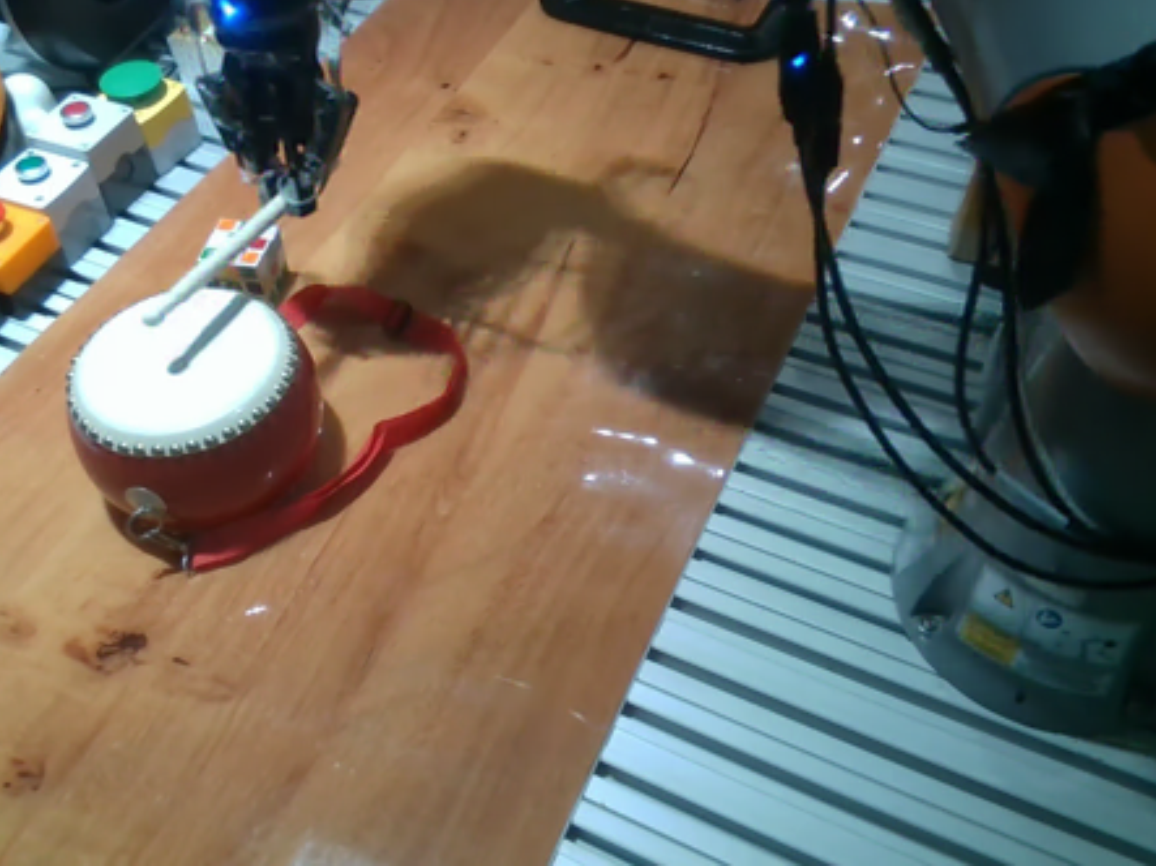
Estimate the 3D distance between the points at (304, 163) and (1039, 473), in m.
0.553
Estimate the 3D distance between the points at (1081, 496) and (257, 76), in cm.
62.1
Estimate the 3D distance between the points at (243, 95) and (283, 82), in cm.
3.5
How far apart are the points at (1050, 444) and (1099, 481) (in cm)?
3.3
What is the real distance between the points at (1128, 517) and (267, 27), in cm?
62.8
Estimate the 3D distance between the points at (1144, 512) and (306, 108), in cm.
61.4
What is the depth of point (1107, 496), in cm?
65.7
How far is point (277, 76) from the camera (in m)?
0.869
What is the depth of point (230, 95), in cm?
91.1
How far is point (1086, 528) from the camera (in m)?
0.663
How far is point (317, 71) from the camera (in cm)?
87.0
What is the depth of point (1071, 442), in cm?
67.2
